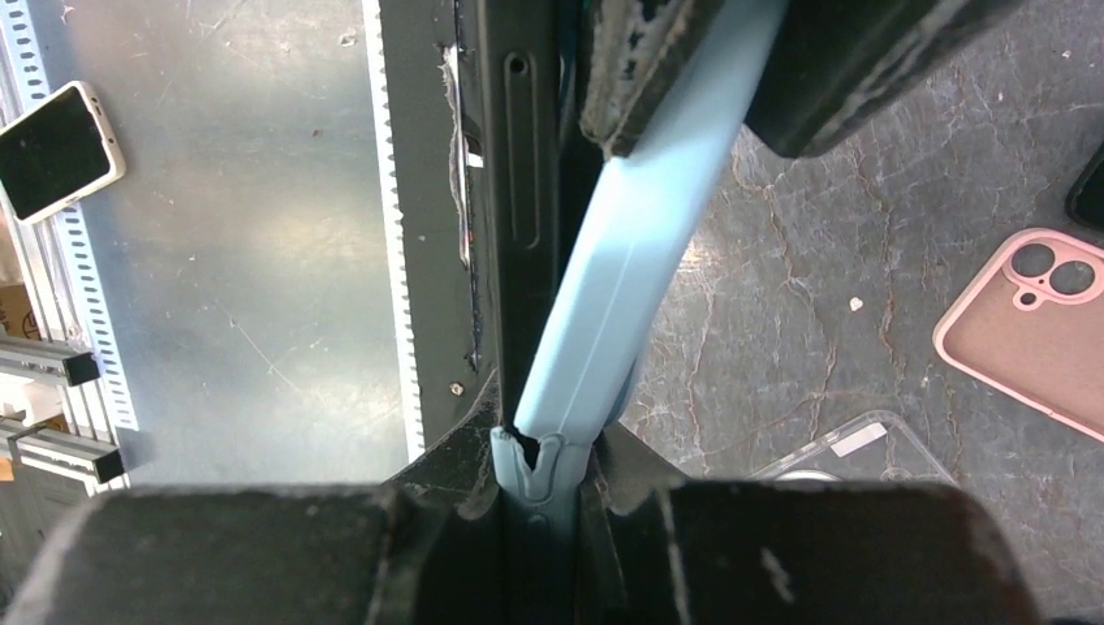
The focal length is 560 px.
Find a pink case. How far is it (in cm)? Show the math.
Pixel: (1017, 331)
Edge pixels: (1013, 396), (1089, 244)
Apparent span = sqrt((1089 - 1013)^2 + (396 - 244)^2) = 170 px
Actual span: about 7.9 cm
Depth = focal length * actual span / apparent span = 560 * 7.9 / 170 = 26.0 cm
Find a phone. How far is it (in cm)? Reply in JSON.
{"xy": [59, 146], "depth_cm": 48.1}
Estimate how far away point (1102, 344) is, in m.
0.27
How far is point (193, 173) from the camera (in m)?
0.45
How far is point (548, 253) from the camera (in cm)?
7.0
